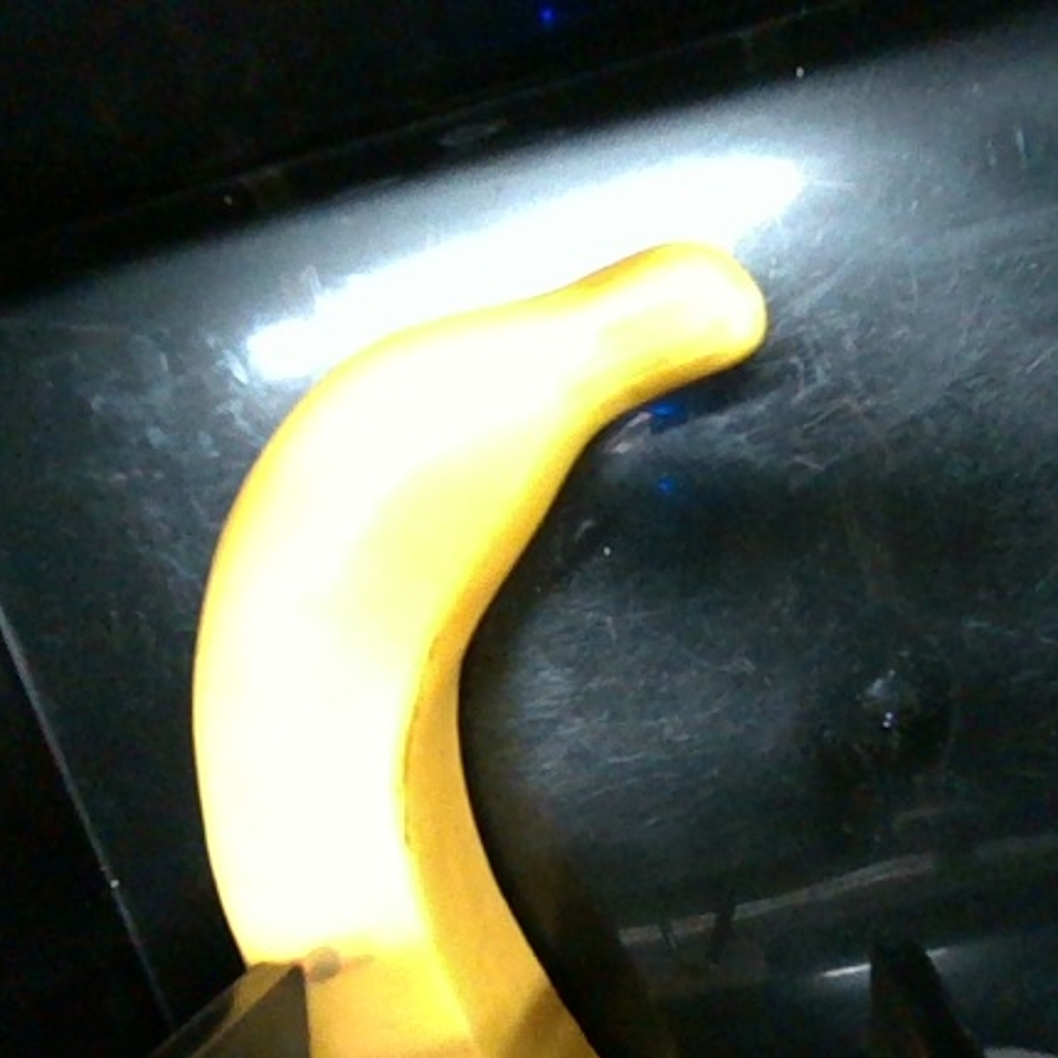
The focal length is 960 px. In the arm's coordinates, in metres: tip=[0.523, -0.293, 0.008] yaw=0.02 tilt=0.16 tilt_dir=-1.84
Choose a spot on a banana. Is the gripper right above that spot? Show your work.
Banana: at (390, 504)
Going straight down, the gripper lands at: (602, 915)
Offset right in the image ≈ -0.023 m
Offset up in the image ≈ 0.082 m
Image right, in the arm's axes = (cos(yaw), sin(yaw)) = (cos(0.02), sin(0.02)) = (1.000, 0.020)
Image up, in the arm's axes = (-sin(yaw), cos(yaw)) = (-0.020, 1.000)
Move = offset right × image right + offset up × image up = -0.023 × (1.000, 0.020) + 0.082 × (-0.020, 1.000) = (-0.025, 0.082) m
Goal = tip + move = (0.523, -0.293) + (-0.025, 0.082) = (0.498, -0.211) m
Distance to move = √((-0.025)² + 0.082²) = 0.086 m
Lined up (within 0.02 m)? 0.086 ≥ 0.02, so no
